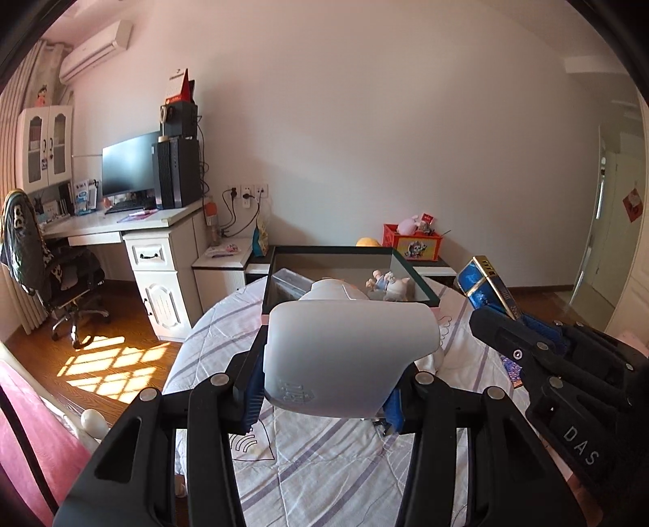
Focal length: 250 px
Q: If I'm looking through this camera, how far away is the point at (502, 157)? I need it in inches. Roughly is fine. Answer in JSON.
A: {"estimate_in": 53}
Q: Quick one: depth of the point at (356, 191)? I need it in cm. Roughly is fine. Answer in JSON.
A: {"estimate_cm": 147}
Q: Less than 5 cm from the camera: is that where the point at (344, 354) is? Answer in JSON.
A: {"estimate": false}
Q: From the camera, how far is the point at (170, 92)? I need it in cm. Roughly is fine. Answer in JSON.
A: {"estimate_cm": 92}
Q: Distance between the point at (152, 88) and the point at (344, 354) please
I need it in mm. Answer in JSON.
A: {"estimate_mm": 1962}
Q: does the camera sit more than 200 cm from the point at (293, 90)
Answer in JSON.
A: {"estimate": false}
